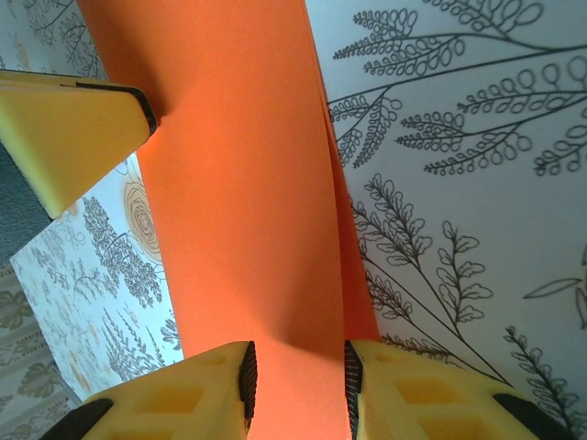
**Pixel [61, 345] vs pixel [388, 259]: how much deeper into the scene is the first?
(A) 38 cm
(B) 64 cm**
A

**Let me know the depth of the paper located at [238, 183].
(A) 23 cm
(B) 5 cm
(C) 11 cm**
C

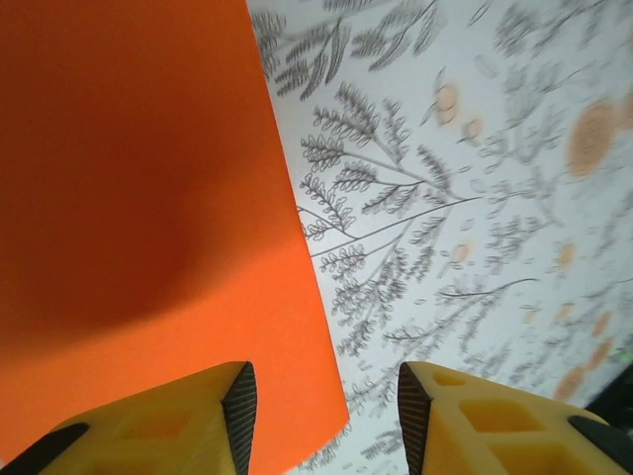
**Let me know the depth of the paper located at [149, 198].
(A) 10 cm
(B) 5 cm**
A

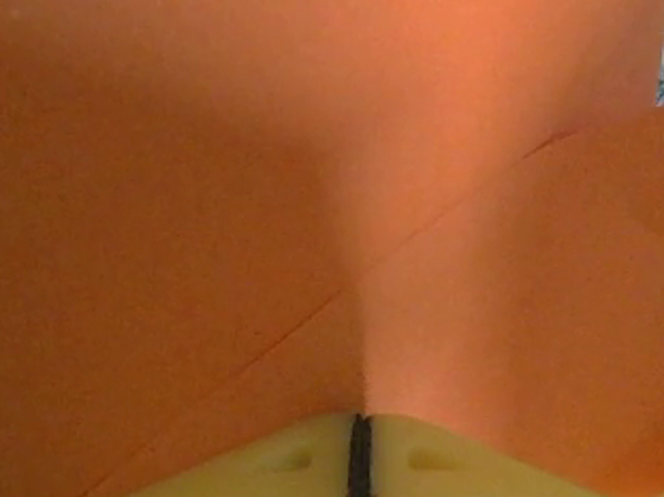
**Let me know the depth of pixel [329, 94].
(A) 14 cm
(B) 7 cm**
B

